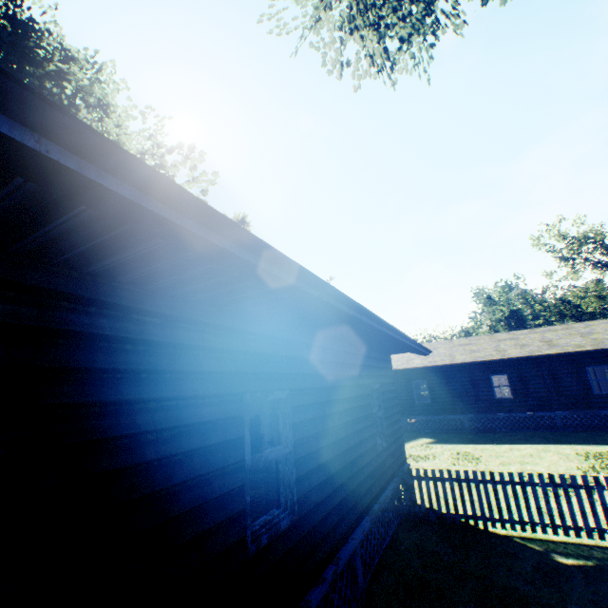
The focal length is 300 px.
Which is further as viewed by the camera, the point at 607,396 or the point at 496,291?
the point at 496,291

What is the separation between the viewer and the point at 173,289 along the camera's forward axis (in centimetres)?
271

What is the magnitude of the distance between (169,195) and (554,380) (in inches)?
951

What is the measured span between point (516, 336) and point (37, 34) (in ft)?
98.6

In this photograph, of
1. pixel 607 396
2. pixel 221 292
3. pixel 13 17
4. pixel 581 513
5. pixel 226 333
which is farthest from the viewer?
pixel 607 396

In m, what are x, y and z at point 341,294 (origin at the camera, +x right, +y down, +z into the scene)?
(0.39, -0.09, 3.18)

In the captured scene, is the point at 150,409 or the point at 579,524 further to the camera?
the point at 579,524

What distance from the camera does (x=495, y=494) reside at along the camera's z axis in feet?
23.8

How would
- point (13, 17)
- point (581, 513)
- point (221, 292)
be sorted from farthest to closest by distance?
point (13, 17) → point (581, 513) → point (221, 292)

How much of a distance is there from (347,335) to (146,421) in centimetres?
411

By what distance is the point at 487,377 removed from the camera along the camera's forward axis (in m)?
20.3

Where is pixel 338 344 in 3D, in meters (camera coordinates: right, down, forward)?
(0.74, 0.86, 6.46)

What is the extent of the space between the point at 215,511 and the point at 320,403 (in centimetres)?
261

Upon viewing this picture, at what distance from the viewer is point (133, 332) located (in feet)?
8.09

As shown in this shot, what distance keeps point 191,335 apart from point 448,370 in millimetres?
22179

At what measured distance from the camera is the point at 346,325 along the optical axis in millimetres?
4918

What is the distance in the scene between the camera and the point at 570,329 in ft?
70.8

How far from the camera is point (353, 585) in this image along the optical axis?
512 centimetres

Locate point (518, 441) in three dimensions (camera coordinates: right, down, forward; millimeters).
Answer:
(11506, 7373, 16328)

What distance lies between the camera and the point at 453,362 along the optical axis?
2041 centimetres

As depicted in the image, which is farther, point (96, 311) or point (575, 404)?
point (575, 404)

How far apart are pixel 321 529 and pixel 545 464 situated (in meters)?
12.3

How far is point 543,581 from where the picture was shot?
5.30m
